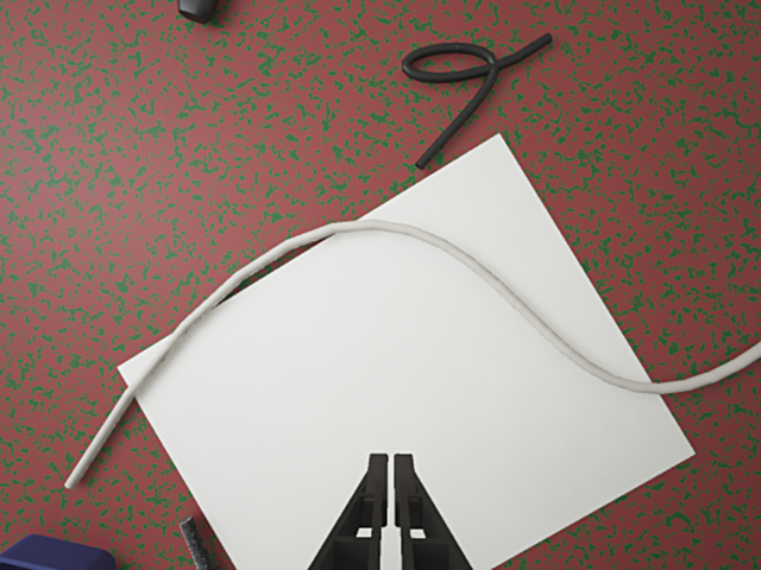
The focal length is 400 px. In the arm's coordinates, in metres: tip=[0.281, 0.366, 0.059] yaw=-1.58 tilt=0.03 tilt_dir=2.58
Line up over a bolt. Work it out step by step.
Bolt: at (196, 544)
Where the gripper would land: (393, 390)
Offset right in the picture ≈ -0.113 m
Offset up in the picture ≈ -0.087 m
Picture right, in the arm's axes = (cos(yaw), sin(yaw)) = (cos(-1.58), sin(-1.58)) = (-0.009, -1.000)
Picture up, in the arm's axes = (-sin(yaw), cos(yaw)) = (1.000, -0.009)
Move = offset right * picture right + offset up * picture up = -0.113 * (-0.009, -1.000) + (-0.087) * (1.000, -0.009) = (-0.086, 0.114) m
Target = tip + move = (0.281, 0.366) + (-0.086, 0.114) = (0.195, 0.480) m
Length of the move = sqrt((-0.086)^2 + 0.114^2) = 0.143 m
Lined up already (within 0.02 m)? 0.143 >= 0.02, so no
